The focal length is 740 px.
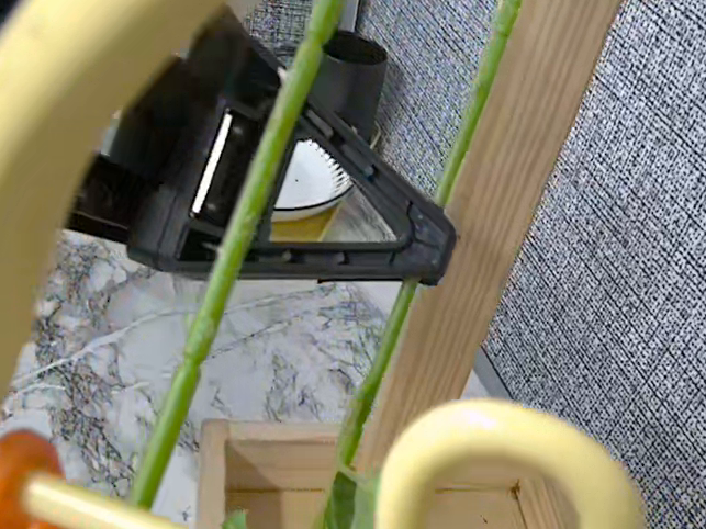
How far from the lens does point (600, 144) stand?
1.752 ft

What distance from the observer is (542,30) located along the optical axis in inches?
11.72

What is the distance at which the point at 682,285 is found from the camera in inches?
18.06

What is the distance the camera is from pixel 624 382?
51.0 cm

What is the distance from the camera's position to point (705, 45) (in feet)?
1.449

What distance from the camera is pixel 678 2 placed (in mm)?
463

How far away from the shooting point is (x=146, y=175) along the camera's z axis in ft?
0.686

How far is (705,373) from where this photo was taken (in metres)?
0.441

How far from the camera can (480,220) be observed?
350 millimetres
